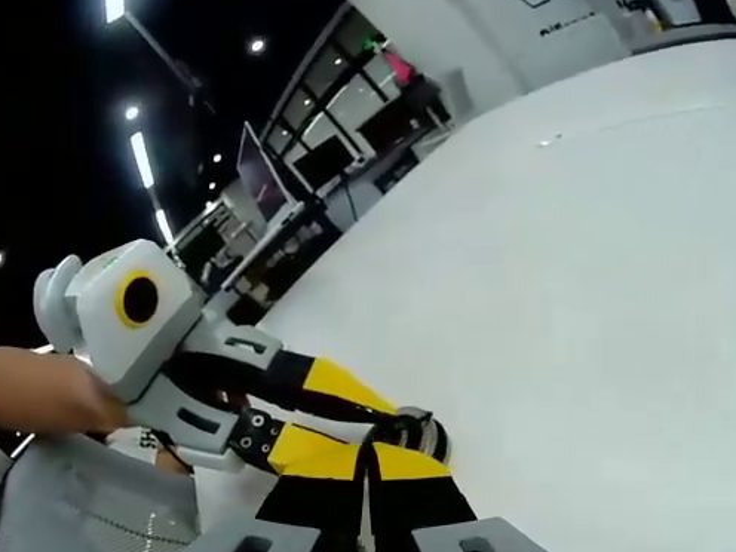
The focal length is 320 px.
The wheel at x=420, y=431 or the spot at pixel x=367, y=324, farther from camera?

the spot at pixel x=367, y=324

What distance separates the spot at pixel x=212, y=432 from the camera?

12.3 cm

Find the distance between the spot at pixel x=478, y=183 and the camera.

40.5 cm

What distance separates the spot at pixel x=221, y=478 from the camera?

22.0 cm

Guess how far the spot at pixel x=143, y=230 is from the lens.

345.9 cm

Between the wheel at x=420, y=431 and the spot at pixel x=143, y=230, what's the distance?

459.2 cm

